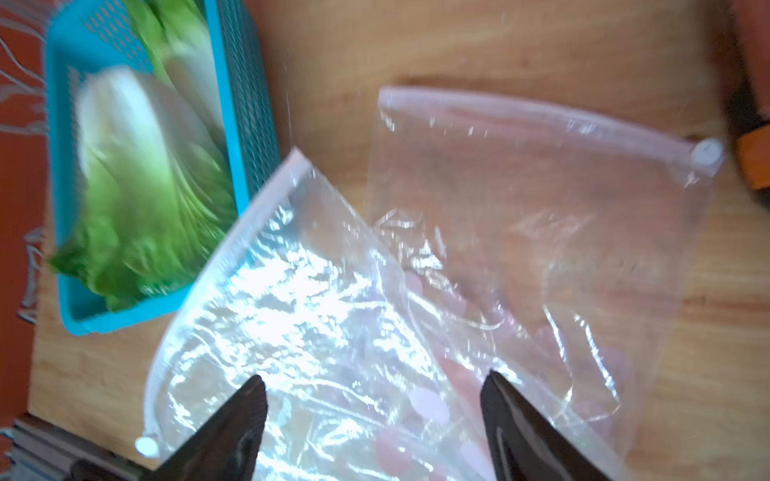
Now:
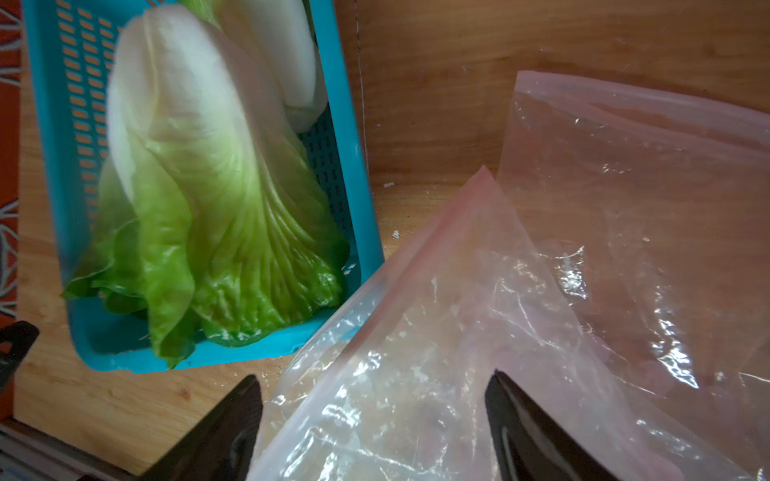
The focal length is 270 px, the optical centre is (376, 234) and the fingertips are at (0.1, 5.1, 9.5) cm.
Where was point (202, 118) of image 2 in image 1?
[132, 135]
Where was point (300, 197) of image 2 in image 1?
[210, 189]
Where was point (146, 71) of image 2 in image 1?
[100, 107]
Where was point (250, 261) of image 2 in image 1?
[164, 230]
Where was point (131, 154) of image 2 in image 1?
[87, 162]
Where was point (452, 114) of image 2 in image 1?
[350, 127]
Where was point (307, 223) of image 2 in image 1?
[214, 207]
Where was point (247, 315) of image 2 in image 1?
[160, 267]
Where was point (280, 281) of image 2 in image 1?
[186, 244]
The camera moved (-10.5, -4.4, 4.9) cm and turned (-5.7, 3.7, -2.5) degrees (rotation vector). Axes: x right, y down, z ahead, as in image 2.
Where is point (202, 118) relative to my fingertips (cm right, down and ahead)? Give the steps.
Same point in image 1: (132, 135)
Lens distortion: small
With the camera's turn undone = (132, 135) rotated by (5.7, -3.7, 2.5) degrees = (91, 83)
Shift in x = 91 − 202 = -111 px
Pixels from centre = 91 − 376 = -285 px
Depth = (focal length × move right − pixels from centre × move ahead) ÷ shift = (270 × (-10.5) − (-285) × 4.9) ÷ (-111) = (-2835 − (-1396.5)) ÷ (-111) = -1438.5 ÷ (-111) = 13.0 cm
Right of the camera ≈ -8.4 cm
Down from the camera ≈ -5.2 cm
Offset = (right, down, depth) − fingertips = (-8.4, -5.2, 13.0) − (0.1, 5.1, 9.5) = (-8.5, -10.3, 3.5) cm
Is that point where the fingertips would close? no
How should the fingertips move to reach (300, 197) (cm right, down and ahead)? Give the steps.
Same point in image 1: (210, 189)
Lens distortion: small
With the camera's turn undone = (210, 189) rotated by (5.7, -3.7, 2.5) degrees = (183, 150)
Shift in x = 183 − 300 = -117 px
Pixels from centre = 183 − 376 = -193 px
Depth = (focal length × move right − pixels from centre × move ahead) ÷ shift = (270 × (-10.5) − (-193) × 4.9) ÷ (-117) = (-2835 − (-945.7)) ÷ (-117) = -1889.3 ÷ (-117) = 16.1 cm
Right of the camera = (x − centre x) × depth ÷ focal length = (300 − 376) × 16.1 ÷ 270 = -4.5 cm
Down from the camera = (y − centre y) × depth ÷ focal length = (197 − 234) × 16.1 ÷ 270 = -2.2 cm
Offset = (right, down, depth) − fingertips = (-4.5, -2.2, 16.1) − (0.1, 5.1, 9.5) = (-4.6, -7.3, 6.6) cm
Is that point where the fingertips would close? no
